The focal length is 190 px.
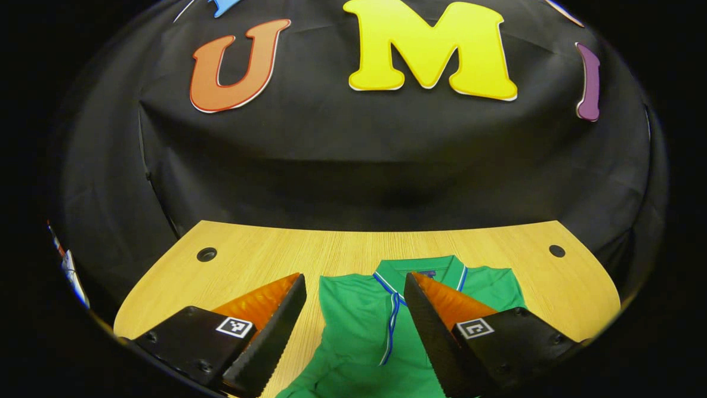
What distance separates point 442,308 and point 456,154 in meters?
0.40

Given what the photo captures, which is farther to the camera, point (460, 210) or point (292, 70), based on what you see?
point (460, 210)

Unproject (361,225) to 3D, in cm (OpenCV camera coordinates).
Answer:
(2.1, 8.1, 50.1)

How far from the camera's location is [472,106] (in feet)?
1.06

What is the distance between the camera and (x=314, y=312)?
263 mm

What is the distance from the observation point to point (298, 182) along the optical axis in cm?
45.6

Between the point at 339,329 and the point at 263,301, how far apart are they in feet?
0.68

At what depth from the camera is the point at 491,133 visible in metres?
0.34

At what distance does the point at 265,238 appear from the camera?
0.45 meters

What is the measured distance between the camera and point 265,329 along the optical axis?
6.6 centimetres

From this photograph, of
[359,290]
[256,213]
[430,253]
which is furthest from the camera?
[256,213]

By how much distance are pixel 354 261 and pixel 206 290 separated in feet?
1.11

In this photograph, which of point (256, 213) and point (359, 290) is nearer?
point (359, 290)

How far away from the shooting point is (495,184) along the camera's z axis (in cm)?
38.7

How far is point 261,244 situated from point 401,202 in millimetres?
370

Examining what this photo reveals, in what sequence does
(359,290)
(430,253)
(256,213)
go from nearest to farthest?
(359,290), (430,253), (256,213)

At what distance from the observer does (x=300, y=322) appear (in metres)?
0.24

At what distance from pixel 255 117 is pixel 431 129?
15.97 inches

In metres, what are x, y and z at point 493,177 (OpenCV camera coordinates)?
(0.348, -0.063, 0.381)

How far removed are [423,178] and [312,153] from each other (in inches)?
10.30

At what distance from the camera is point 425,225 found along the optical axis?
0.48m

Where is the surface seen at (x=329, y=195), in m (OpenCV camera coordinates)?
(-0.060, -0.010, 0.467)

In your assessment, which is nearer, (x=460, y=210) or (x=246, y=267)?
(x=246, y=267)
